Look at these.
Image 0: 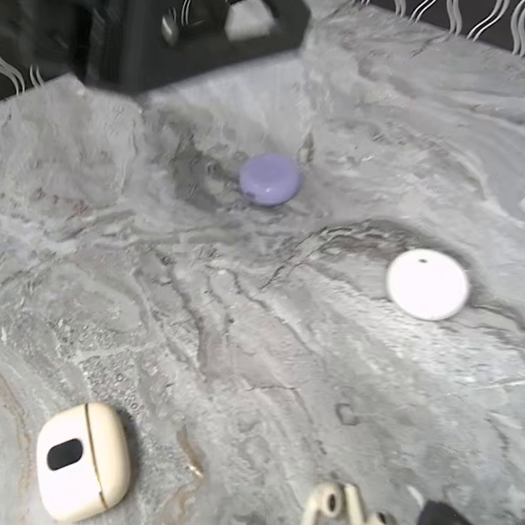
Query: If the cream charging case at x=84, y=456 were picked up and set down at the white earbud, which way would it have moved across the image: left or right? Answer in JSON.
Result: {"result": "right"}
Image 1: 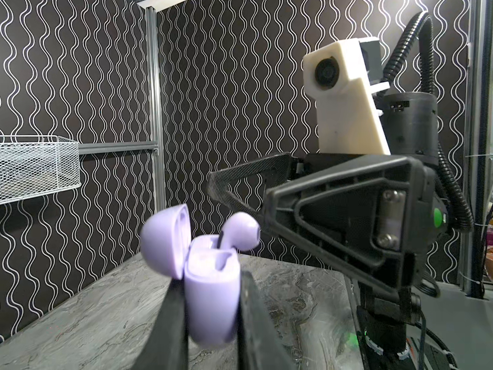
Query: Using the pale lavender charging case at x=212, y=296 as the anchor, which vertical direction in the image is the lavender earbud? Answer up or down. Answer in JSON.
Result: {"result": "up"}
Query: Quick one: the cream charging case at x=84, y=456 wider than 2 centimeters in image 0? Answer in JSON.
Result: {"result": true}
